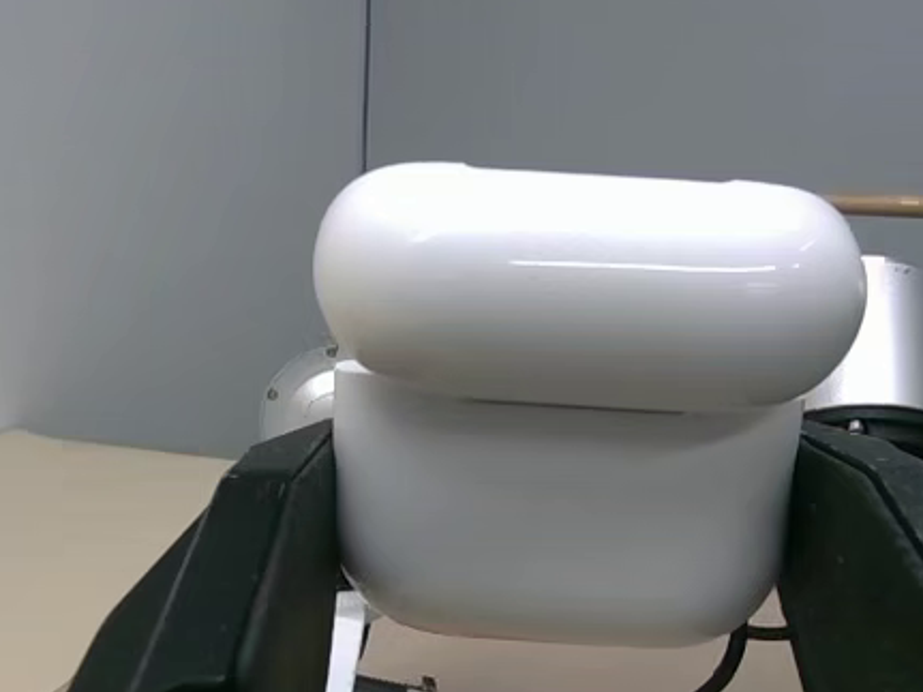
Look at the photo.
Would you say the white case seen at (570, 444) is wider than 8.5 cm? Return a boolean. false
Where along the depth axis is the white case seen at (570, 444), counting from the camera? 8.5 cm
